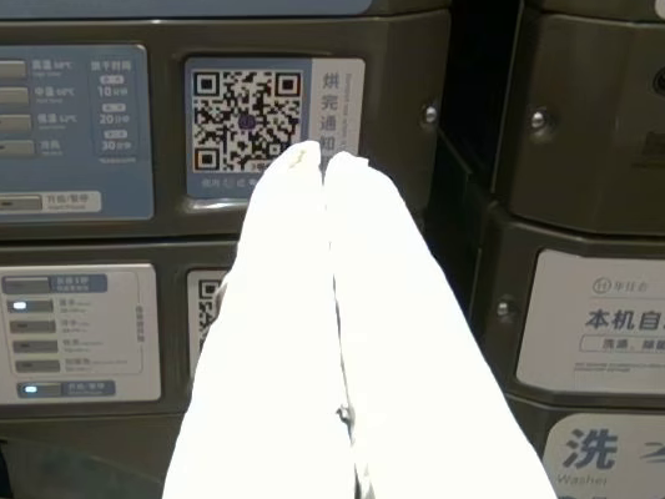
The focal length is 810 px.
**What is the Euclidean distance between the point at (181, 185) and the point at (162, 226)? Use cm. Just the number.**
2.8

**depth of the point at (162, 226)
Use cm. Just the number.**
47.9

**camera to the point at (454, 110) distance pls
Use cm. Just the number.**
55.7

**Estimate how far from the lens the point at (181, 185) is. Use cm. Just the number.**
47.1

